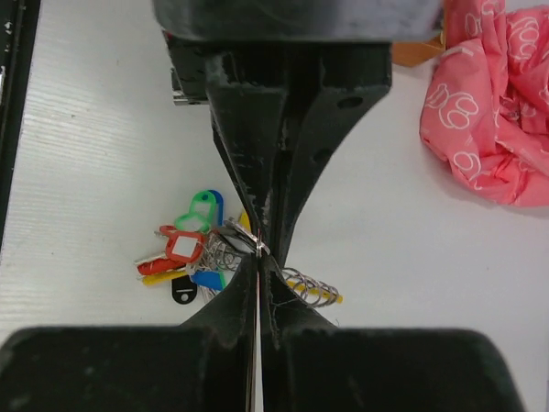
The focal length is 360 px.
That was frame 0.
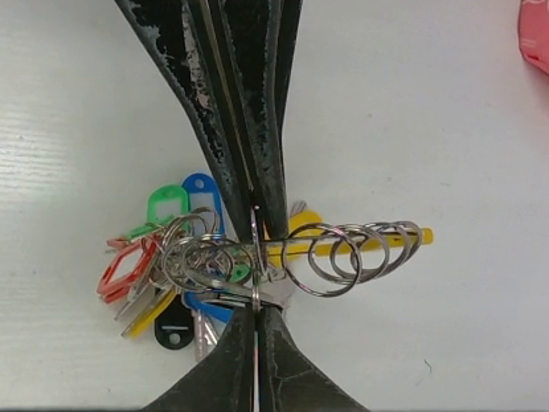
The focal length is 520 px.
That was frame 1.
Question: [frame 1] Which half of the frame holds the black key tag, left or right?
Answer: left

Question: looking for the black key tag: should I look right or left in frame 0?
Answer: left

